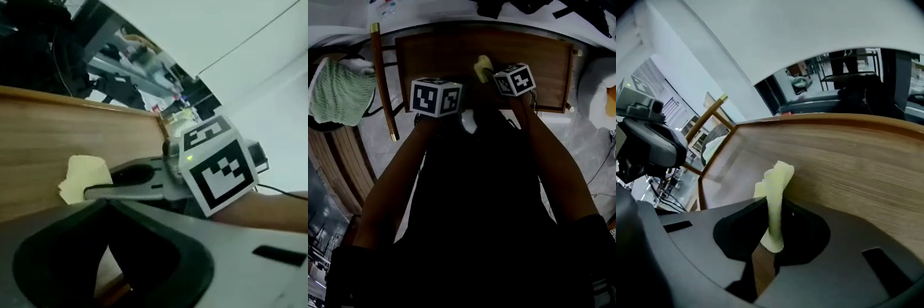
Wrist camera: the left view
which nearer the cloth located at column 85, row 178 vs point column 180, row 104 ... The cloth located at column 85, row 178.
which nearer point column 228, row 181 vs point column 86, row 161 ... Point column 228, row 181.
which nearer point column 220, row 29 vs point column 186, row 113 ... Point column 220, row 29.
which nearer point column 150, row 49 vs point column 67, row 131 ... Point column 67, row 131.
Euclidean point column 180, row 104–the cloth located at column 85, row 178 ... 1127 mm.
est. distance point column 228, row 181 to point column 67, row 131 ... 206 mm.
